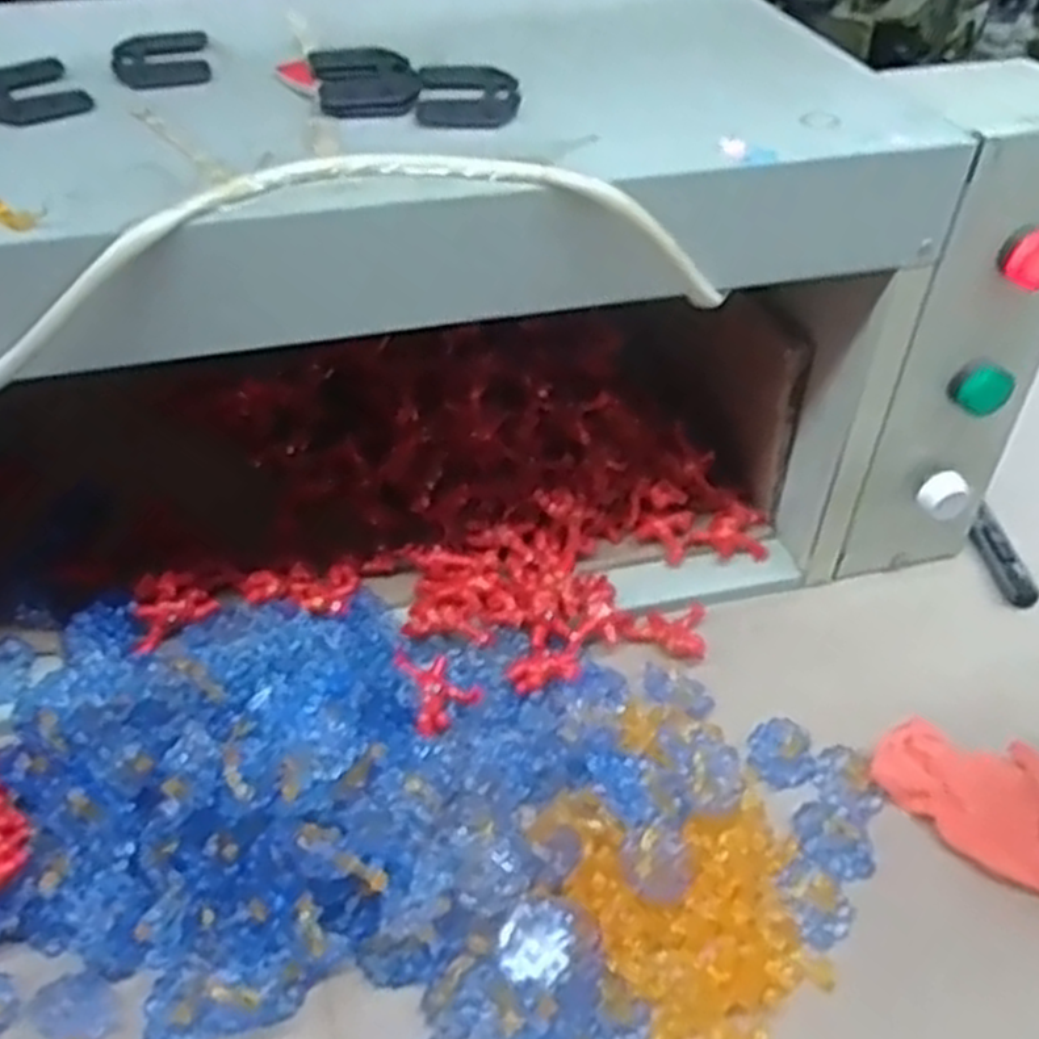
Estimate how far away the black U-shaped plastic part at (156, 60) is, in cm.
53.6
